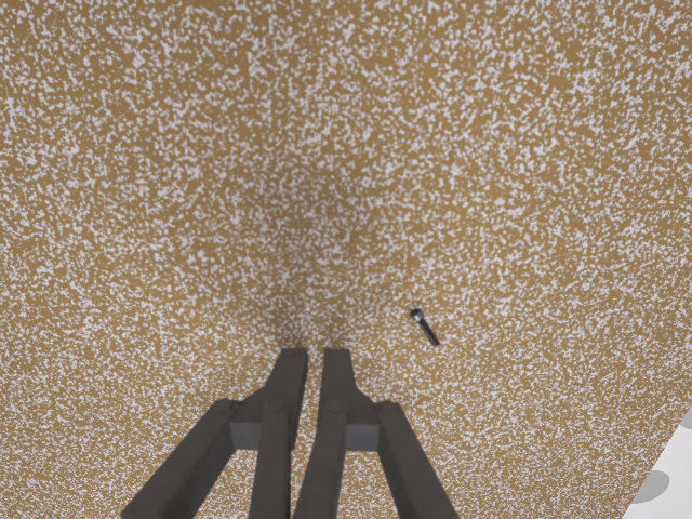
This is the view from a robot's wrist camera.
Question: what correction lines the end effector up with the bolt? horizontal and vertical
(in mm) Roughly is fine. Return JSON. Count right and up as positive.
Answer: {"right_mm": 39, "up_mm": 16}

Question: what correction lines the end effector up with the surface at (x=635, y=457)? horizontal and vertical
(in mm) Roughly is fine. Return JSON. Positive means right and up.
Answer: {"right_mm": 146, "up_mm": -60}

Question: what correction lines the end effector up with the surface at (x=624, y=496)? horizontal and vertical
(in mm) Roughly is fine. Return JSON. Use signs: + is right and up.
Answer: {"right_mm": 151, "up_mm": -88}

Question: what correction lines the end effector up with the surface at (x=640, y=501)? horizontal and vertical
(in mm) Roughly is fine. Return JSON. Positive means right and up.
Answer: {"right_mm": 162, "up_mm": -93}

Question: What's the z-distance of the bolt from the camera? (in mm) Roughly is fine. Return JSON.
Answer: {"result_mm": 108}

Question: Tell me the along-axis distance from the gripper's tips to the surface at (x=635, y=457). (in mm) Roughly is fine. Return JSON.
Answer: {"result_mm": 5}

